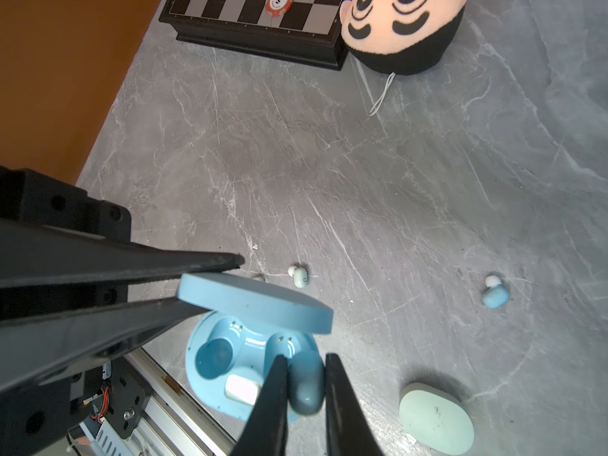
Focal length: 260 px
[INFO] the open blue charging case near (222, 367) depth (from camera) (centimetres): 11
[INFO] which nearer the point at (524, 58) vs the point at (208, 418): point at (524, 58)
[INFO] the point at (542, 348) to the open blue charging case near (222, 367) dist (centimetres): 27
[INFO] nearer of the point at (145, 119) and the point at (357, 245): point at (357, 245)
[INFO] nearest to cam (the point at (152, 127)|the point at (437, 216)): point at (437, 216)
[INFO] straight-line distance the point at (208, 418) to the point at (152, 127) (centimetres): 42
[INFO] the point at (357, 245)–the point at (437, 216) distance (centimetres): 9
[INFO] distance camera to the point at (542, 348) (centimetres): 23
